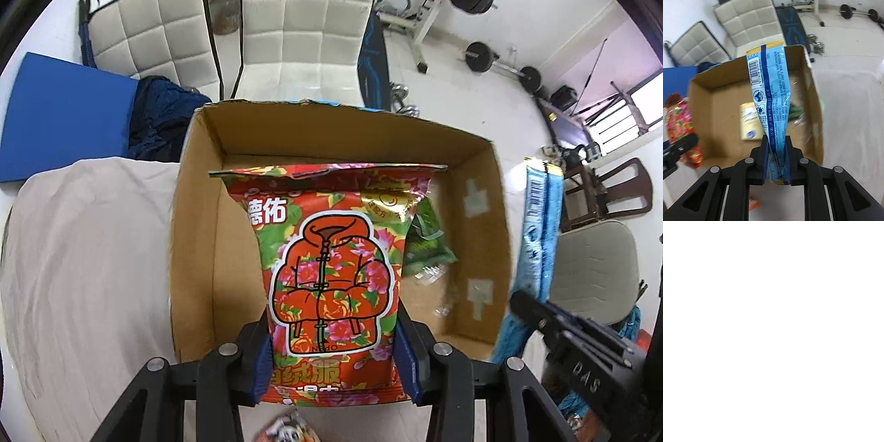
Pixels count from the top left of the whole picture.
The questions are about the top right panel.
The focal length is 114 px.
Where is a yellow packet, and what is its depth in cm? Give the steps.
Location: (748, 122)
Edges: (751, 102), (752, 140)
Apparent span = √((752 - 751)² + (140 - 102)²) = 38 px
Physical span ≈ 9.7 cm
Depth = focal length · physical span / apparent span = 114 · 9.7 / 38 = 29.1 cm
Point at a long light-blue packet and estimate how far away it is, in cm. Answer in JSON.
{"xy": [771, 95], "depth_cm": 10.6}
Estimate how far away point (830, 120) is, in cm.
28.3
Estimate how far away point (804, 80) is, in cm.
28.7
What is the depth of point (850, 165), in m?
0.24
